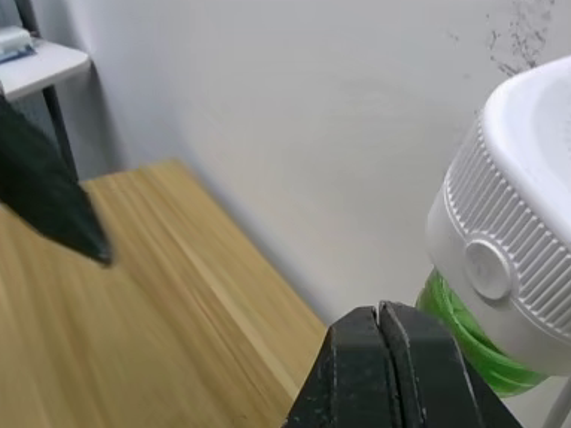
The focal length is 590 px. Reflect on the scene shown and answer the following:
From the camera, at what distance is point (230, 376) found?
1.293 feet

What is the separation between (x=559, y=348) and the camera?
0.113 m

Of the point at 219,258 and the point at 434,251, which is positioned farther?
the point at 219,258

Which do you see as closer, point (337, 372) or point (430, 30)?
point (337, 372)

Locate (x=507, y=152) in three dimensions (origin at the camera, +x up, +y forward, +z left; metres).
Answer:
(0.012, 0.109, -0.042)

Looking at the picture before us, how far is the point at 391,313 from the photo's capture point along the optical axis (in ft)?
0.274

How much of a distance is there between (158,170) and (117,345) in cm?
24.4

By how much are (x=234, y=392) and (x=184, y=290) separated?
0.111 metres

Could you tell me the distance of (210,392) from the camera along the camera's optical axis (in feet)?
1.253

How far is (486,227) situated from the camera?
115 millimetres

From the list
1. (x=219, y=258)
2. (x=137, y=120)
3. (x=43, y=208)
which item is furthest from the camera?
(x=137, y=120)

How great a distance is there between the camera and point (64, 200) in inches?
7.62

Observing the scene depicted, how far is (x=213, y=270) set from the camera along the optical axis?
0.486 meters

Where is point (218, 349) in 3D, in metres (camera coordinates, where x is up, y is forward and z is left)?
(-0.097, 0.413, 0.048)

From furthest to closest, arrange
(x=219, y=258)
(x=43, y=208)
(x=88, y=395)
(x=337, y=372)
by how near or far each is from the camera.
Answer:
(x=219, y=258), (x=88, y=395), (x=43, y=208), (x=337, y=372)

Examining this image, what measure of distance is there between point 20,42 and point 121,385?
0.749m

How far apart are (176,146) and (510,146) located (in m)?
0.612

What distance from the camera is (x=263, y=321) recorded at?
438 millimetres

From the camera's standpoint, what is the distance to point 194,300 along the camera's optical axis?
0.455 m

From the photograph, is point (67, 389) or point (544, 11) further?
point (67, 389)

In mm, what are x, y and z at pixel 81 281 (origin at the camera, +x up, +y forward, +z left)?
(-54, 471, 162)

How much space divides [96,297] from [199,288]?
0.255 ft

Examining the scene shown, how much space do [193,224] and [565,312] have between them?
45.5 centimetres
